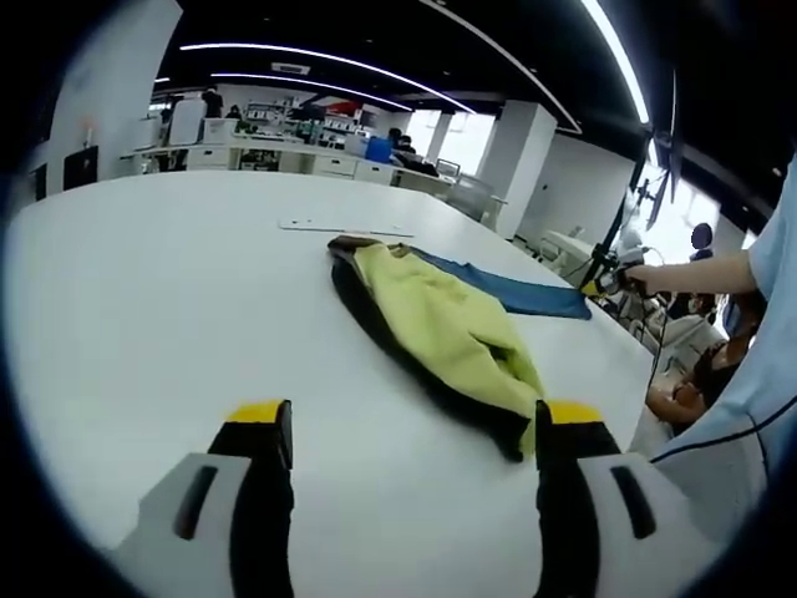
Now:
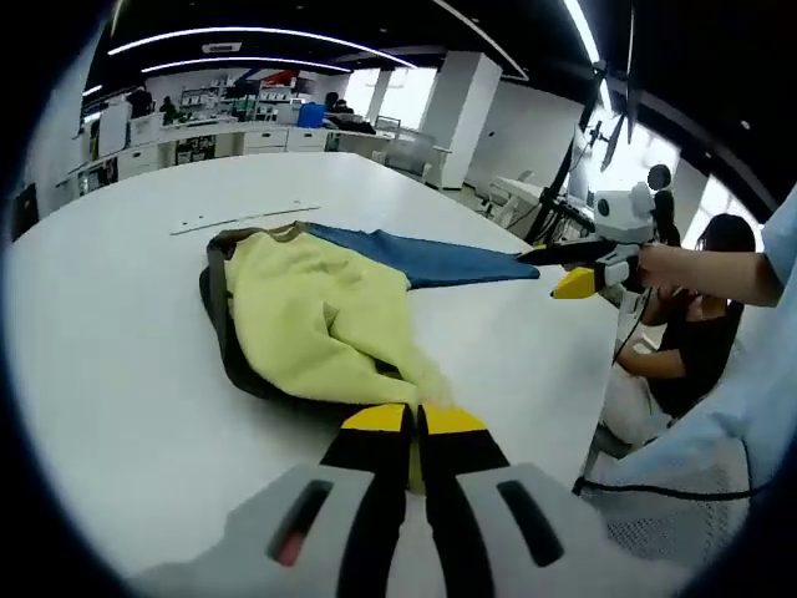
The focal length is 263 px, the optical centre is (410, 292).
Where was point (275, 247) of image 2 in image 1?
[394, 259]
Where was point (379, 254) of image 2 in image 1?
[474, 282]
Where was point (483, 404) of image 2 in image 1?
[561, 397]
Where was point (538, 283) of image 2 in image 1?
[591, 322]
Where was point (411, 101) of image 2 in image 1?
[470, 147]
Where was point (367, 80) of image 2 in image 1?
[428, 121]
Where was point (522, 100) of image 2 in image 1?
[576, 154]
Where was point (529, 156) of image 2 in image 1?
[581, 212]
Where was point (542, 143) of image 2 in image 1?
[592, 199]
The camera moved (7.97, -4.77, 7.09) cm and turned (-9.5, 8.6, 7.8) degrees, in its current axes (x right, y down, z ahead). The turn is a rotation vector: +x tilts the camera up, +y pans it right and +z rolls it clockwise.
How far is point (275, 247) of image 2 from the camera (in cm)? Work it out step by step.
Match in image 1: (394, 259)
Lens distortion: too large to triangulate
Depth ≈ 30.1 cm
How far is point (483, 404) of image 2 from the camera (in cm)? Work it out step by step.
Match in image 1: (561, 397)
Lens distortion: too large to triangulate
Depth ≈ 22.0 cm
